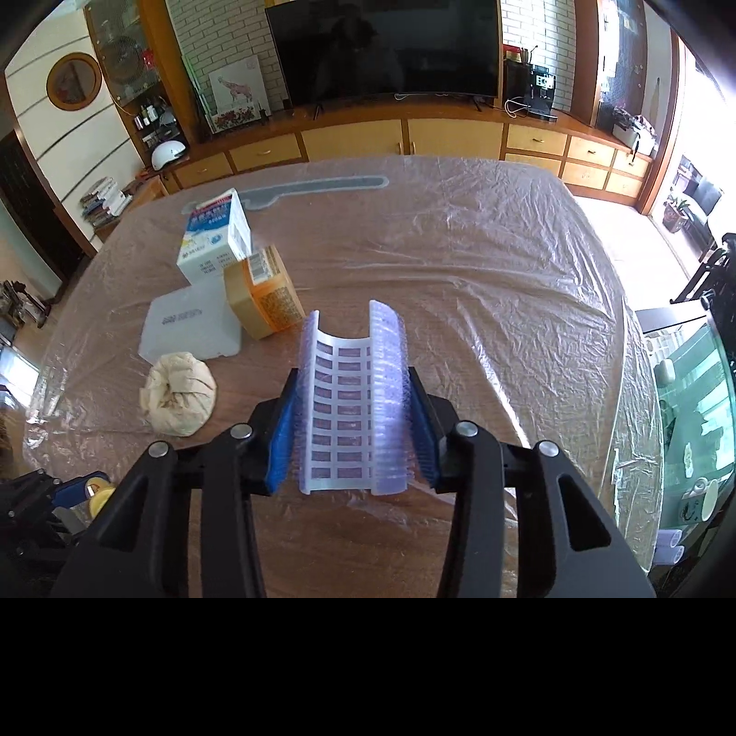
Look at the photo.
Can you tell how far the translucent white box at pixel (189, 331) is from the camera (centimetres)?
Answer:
Depth: 16.3 centimetres.
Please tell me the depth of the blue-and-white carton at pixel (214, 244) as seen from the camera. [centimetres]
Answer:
Somewhere near 17.6 centimetres.
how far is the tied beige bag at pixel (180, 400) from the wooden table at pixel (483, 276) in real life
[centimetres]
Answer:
approx 20.8 centimetres
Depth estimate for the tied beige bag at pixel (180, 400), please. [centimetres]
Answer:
Close to 13.6 centimetres.
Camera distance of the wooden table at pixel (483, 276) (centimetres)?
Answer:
About 17.9 centimetres.
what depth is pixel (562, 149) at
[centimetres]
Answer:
Looks like 113.5 centimetres.
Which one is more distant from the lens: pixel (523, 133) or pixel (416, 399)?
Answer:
Farther: pixel (523, 133)
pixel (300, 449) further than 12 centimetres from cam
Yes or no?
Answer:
no
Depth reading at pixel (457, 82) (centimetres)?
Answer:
It's about 109.7 centimetres away.
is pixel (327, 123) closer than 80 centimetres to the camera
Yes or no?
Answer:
no
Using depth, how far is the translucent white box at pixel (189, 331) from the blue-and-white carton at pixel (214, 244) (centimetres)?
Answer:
About 6.2 centimetres.
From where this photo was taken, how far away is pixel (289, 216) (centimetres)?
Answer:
The camera is 24.8 centimetres from pixel (289, 216).
